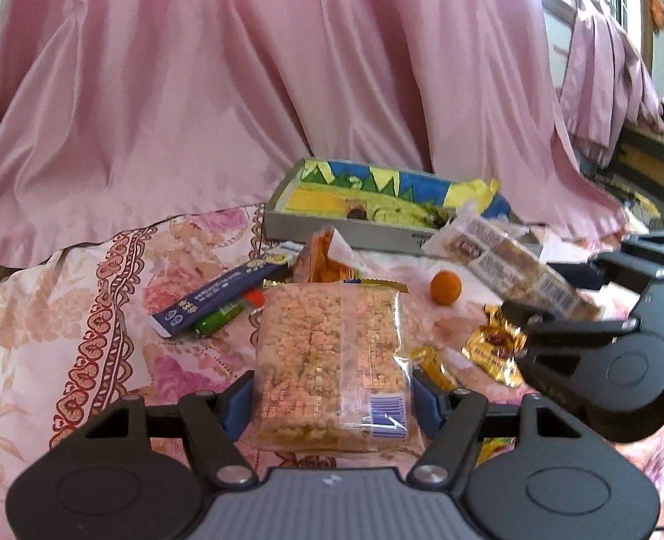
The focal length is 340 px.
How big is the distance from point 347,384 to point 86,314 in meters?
0.278

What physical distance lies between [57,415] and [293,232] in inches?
12.34

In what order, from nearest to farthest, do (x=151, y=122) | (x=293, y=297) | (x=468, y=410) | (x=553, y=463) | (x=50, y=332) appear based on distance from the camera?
(x=553, y=463) → (x=468, y=410) → (x=293, y=297) → (x=50, y=332) → (x=151, y=122)

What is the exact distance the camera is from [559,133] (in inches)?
21.45

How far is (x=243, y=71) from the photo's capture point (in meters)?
0.493

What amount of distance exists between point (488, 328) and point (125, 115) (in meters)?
0.589

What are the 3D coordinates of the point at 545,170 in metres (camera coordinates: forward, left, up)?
(0.572, -0.441, 0.216)

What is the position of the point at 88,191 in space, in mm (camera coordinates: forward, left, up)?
(411, 379, 132)

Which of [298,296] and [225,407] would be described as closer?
[225,407]

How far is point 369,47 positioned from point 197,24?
1.025 feet

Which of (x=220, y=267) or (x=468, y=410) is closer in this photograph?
(x=468, y=410)

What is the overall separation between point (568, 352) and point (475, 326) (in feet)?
0.608

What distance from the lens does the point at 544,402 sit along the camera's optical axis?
77 millimetres

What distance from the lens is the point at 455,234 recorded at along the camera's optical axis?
242mm

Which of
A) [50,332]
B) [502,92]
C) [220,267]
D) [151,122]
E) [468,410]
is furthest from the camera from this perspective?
[502,92]

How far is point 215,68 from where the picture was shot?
497 mm

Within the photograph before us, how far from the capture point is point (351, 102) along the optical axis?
554 millimetres

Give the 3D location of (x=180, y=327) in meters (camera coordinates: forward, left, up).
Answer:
(0.245, 0.121, -0.044)

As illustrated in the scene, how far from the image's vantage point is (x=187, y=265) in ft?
1.069

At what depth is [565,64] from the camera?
0.627 m

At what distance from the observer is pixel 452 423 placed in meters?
0.076

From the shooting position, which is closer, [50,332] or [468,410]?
[468,410]

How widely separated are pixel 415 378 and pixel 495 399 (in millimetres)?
148
